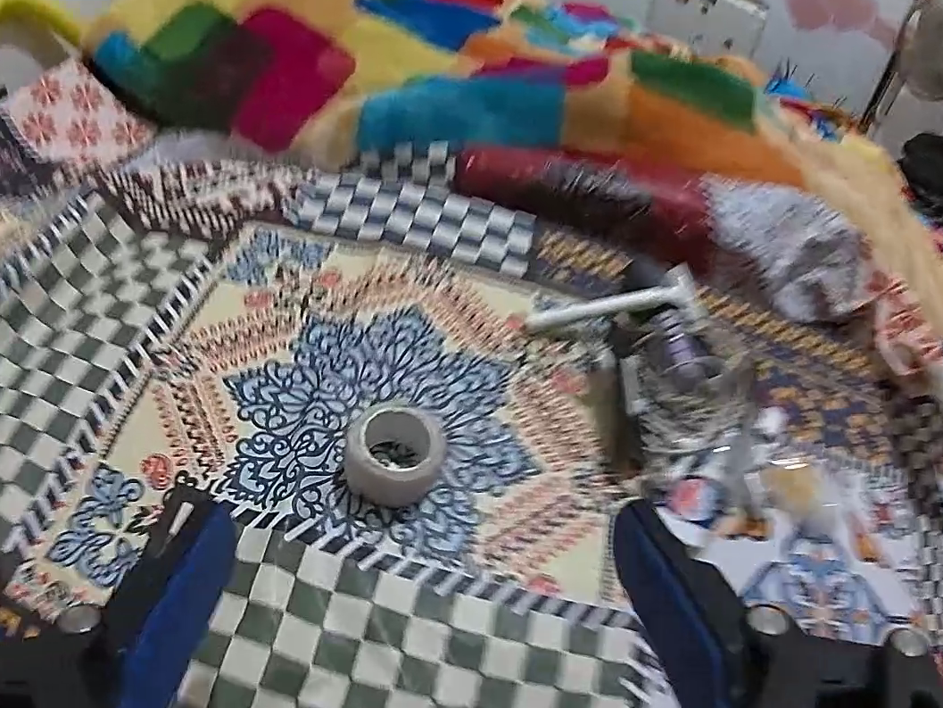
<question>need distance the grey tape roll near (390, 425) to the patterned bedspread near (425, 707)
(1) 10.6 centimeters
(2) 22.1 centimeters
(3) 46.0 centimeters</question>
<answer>(1) 10.6 centimeters</answer>
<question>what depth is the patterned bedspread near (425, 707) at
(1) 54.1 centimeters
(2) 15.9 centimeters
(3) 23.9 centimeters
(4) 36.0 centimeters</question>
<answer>(2) 15.9 centimeters</answer>
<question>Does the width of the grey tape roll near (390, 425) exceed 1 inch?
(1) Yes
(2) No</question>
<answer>(1) Yes</answer>
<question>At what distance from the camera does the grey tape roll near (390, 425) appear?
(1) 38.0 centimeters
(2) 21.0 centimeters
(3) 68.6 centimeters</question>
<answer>(2) 21.0 centimeters</answer>
